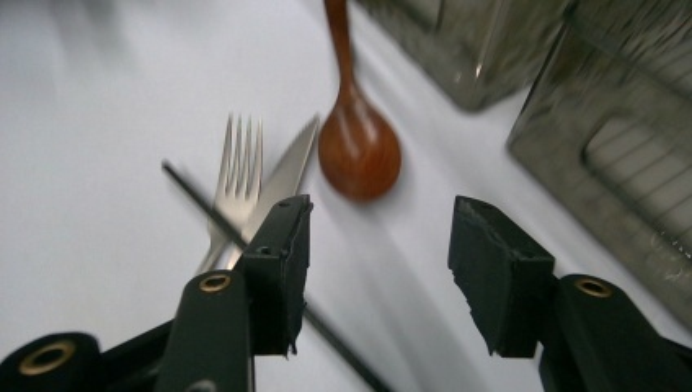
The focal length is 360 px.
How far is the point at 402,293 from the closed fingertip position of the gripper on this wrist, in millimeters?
57

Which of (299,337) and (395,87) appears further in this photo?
(395,87)

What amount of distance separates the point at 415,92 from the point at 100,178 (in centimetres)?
18.7

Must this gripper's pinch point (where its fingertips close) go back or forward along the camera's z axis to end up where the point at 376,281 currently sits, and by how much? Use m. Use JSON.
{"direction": "forward", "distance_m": 0.045}

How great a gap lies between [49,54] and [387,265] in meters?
0.291

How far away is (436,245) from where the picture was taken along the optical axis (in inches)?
6.39

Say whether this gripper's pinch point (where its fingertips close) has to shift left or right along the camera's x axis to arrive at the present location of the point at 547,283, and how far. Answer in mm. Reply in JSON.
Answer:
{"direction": "right", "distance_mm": 31}

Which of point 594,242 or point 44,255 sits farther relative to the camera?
point 44,255

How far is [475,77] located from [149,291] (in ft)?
0.616

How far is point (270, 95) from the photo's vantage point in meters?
0.217

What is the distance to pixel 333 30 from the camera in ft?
0.765

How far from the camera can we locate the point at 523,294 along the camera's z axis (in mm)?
69

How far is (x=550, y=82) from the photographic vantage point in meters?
0.139

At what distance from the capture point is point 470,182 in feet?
0.578

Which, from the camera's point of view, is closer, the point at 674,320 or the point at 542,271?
the point at 542,271

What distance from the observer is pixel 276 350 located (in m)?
0.072

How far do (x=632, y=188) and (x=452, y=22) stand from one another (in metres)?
0.117

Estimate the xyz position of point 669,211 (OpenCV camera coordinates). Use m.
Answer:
(0.149, 0.007, 0.162)

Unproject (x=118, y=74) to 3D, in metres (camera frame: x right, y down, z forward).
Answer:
(-0.156, -0.084, 0.242)

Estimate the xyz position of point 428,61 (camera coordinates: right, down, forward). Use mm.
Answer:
(47, -77, 203)

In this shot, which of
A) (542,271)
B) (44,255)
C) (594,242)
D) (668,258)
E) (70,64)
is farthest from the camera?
(70,64)

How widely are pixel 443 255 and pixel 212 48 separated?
20.6 cm

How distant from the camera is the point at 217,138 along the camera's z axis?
20.6cm

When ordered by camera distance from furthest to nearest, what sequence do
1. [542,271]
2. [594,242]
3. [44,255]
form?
[44,255] → [594,242] → [542,271]

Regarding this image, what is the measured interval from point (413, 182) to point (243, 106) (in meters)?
0.113

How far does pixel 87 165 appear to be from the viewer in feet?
0.675

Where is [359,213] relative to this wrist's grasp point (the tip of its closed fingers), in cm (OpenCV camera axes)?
(-0.2, 0.2, 6.2)
